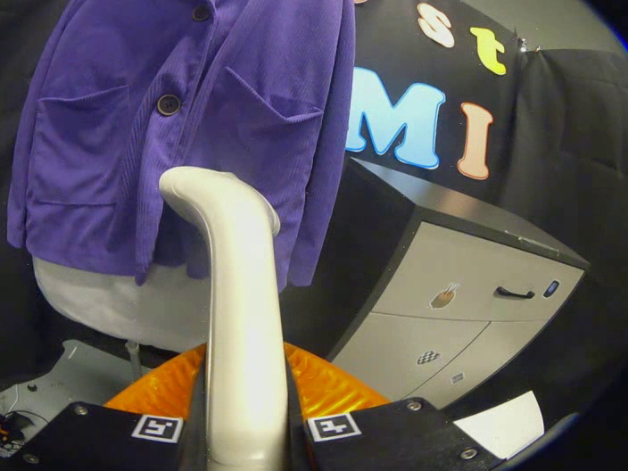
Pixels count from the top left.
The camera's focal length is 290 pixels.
1. Find the purple corduroy jacket. Give the pixel, then the depth in centimeters.
(191, 102), 21.5 cm
